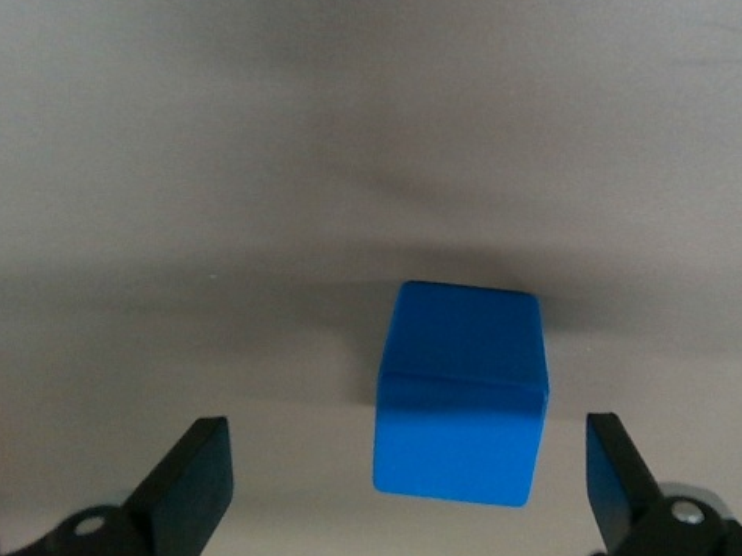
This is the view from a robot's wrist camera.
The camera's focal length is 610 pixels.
The blue block — how wide is it in reality in m? Roughly is fine.
Maybe 0.05 m.

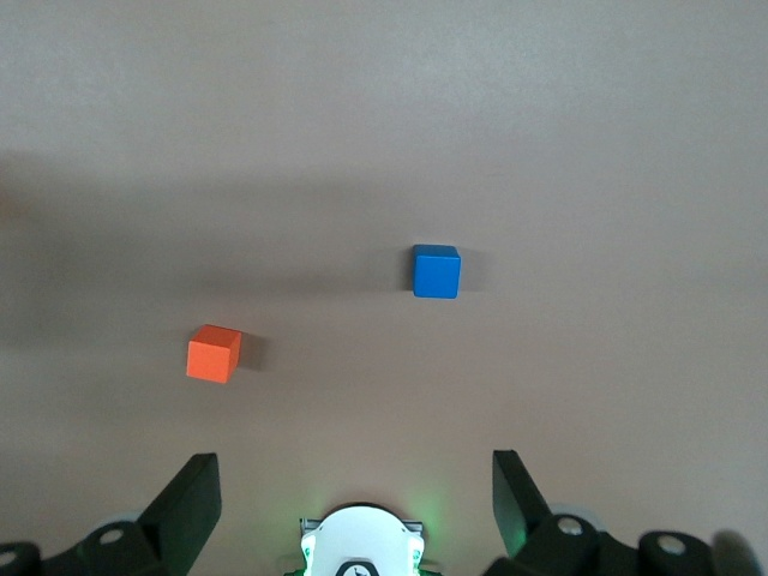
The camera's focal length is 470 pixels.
The orange cube — how wide is it in reality in m? Roughly is fine.
Maybe 0.06 m.

